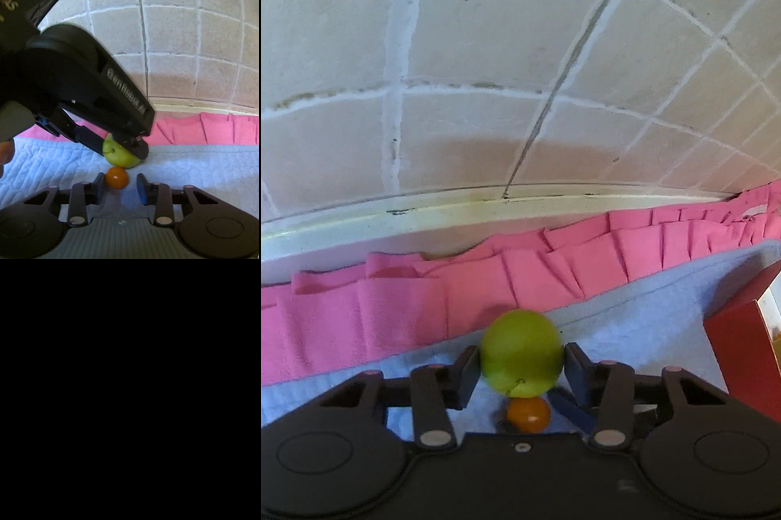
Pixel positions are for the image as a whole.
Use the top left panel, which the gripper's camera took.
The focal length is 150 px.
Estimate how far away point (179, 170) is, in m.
0.163
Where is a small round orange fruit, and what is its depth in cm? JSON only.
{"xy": [117, 177], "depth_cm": 15.1}
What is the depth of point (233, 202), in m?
0.121
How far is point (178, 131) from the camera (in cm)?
20.2
